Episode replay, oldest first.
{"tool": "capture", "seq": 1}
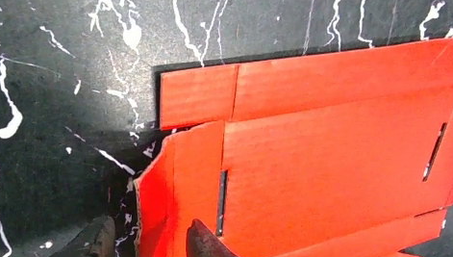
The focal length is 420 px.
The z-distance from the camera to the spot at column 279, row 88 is 16.4 centimeters.
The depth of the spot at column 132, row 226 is 15.9 centimeters.
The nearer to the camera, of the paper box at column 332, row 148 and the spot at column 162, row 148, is the spot at column 162, row 148.
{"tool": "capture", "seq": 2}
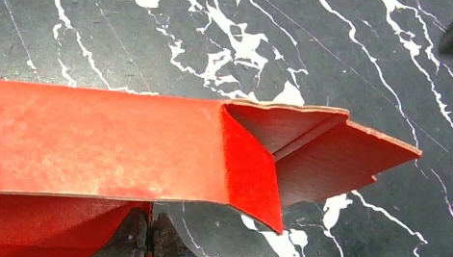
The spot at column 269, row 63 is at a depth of 20.8 centimeters.
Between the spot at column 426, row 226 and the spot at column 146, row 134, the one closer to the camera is the spot at column 146, row 134.
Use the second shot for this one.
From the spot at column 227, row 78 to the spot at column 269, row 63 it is 2.5 centimeters.
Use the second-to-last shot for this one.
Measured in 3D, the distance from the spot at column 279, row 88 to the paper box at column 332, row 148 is 4.4 centimeters.
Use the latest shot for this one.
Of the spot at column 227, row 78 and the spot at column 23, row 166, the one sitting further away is the spot at column 227, row 78.
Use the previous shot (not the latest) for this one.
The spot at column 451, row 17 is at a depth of 19.8 centimeters.
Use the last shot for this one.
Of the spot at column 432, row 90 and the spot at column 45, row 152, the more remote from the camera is the spot at column 432, row 90.
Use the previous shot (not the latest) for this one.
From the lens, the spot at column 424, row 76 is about 19.9 centimeters away.
